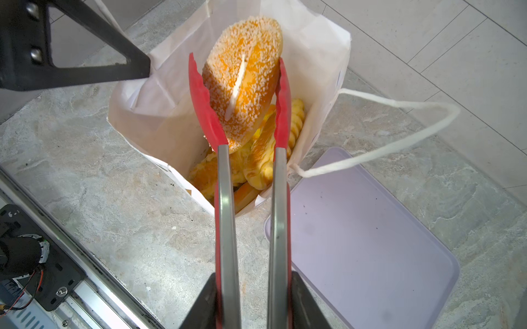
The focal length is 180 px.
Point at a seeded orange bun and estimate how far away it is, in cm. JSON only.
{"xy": [240, 74], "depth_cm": 13.2}
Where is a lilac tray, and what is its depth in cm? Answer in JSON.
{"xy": [374, 263], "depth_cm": 39.6}
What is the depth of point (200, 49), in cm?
19.9
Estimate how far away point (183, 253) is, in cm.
37.0
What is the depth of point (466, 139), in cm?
47.0
